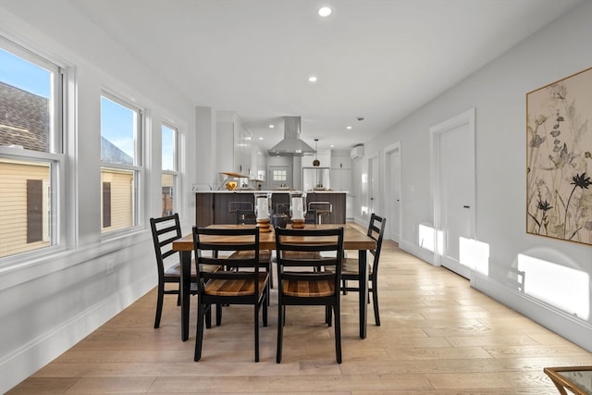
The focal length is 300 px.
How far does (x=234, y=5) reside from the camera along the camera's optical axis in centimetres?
224

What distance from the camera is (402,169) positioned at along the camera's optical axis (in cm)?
583

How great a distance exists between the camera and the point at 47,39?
2012mm

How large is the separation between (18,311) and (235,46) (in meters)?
2.64

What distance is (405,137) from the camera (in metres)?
5.68

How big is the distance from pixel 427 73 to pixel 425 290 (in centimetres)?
252

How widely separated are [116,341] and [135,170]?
1.78m

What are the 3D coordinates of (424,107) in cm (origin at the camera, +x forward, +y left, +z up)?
(486, -208, 146)

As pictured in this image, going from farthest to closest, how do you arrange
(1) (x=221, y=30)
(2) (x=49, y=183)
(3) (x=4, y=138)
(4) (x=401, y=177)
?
(4) (x=401, y=177), (1) (x=221, y=30), (2) (x=49, y=183), (3) (x=4, y=138)

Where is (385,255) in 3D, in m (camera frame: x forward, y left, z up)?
(5.20, -1.55, -1.01)

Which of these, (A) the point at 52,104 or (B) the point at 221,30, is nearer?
(A) the point at 52,104

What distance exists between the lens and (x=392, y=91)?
4.16m

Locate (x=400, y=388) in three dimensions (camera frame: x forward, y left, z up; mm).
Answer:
(1720, -597, -1099)

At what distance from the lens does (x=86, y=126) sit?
94.8 inches

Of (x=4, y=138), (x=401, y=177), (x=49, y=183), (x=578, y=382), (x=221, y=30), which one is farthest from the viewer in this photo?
(x=401, y=177)

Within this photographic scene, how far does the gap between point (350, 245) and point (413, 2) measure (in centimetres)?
183

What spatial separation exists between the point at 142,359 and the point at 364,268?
1.65 m

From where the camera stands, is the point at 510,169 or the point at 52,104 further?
the point at 510,169

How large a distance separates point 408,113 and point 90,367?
5.46 meters

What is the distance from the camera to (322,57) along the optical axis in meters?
3.13

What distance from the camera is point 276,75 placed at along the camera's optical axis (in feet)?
11.9

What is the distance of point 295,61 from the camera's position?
322 centimetres

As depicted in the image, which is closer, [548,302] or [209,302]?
[209,302]
